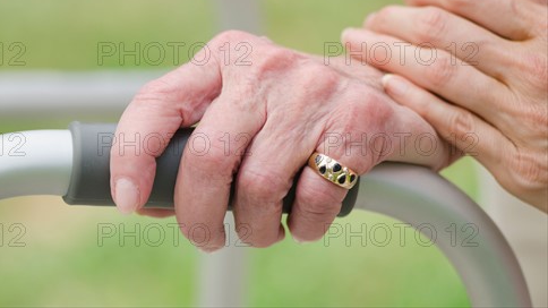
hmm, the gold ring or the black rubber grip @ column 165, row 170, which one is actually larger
the black rubber grip

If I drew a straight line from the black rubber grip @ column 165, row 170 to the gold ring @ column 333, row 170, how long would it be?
7.0 cm

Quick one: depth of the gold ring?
69.5 cm

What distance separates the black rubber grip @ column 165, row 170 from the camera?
68.6 cm

